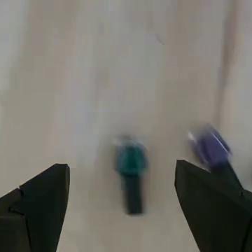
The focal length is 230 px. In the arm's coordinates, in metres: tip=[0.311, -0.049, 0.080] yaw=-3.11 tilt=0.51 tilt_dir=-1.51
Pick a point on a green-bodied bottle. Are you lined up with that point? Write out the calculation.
Green-bodied bottle: at (131, 171)
Going straight down, the gripper lands at: (113, 166)
Gap right in the picture ≈ 0.014 m
Gap up in the picture ≈ -0.003 m
Picture right, in the arm's axes = (cos(yaw), sin(yaw)) = (cos(-3.11), sin(-3.11)) = (-1.000, -0.032)
Picture up, in the arm's axes = (-sin(yaw), cos(yaw)) = (0.032, -1.000)
Move = gap right × picture right + gap up × picture up = 0.014 × (-1.000, -0.032) + (-0.003) × (0.032, -1.000) = (-0.014, 0.003) m
Goal = tip + move = (0.311, -0.049) + (-0.014, 0.003) = (0.297, -0.046) m
Distance to move = √((-0.014)² + 0.003²) = 0.014 m
Lined up (within 0.02 m)? 0.014 < 0.02, so yes
